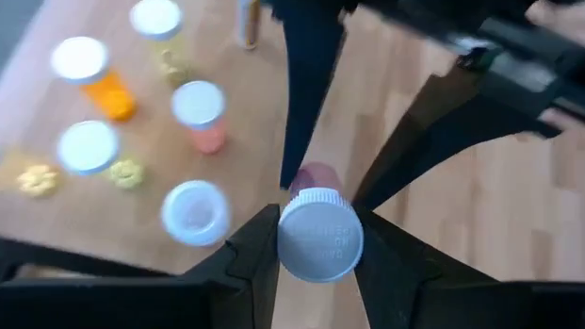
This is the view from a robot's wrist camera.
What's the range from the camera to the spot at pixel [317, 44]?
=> 4.3 in
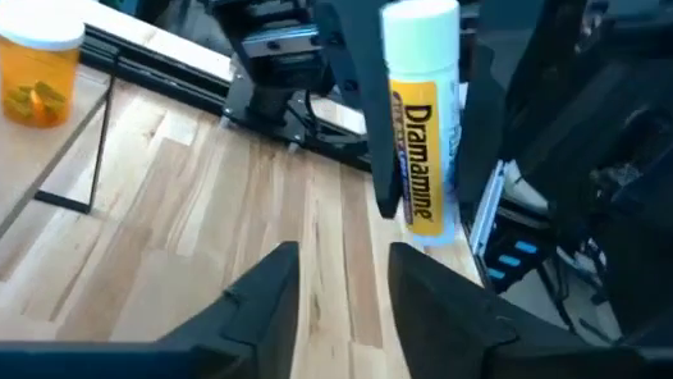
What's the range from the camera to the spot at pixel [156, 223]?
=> 16.6 in
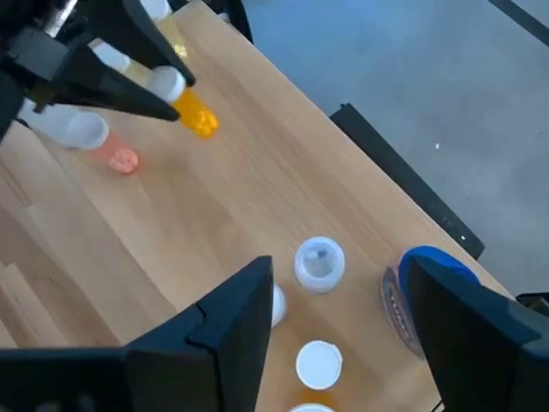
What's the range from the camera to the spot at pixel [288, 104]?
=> 13.1 in
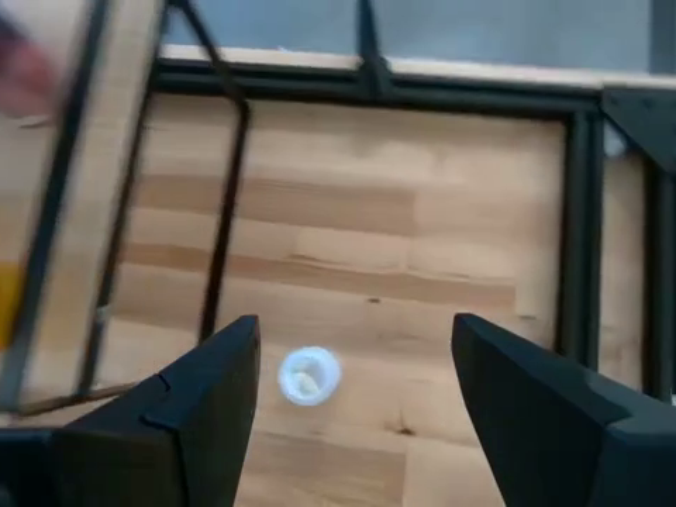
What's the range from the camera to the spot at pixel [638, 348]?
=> 12.0 in
